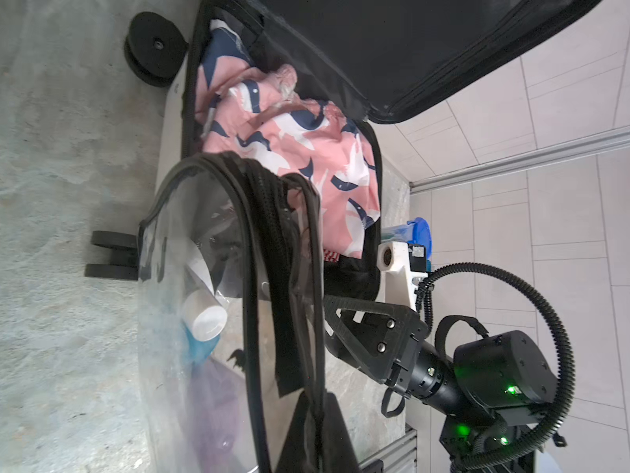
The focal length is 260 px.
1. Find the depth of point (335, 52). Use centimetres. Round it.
The depth is 42 cm.
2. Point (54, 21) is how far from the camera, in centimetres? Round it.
Its depth is about 27 cm.
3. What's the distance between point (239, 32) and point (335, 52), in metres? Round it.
My estimate is 0.15 m.
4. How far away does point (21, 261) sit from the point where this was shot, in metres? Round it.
It's roughly 0.24 m from the lens.
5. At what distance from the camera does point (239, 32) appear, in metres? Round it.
Depth: 0.35 m.
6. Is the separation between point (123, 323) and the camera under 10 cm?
no
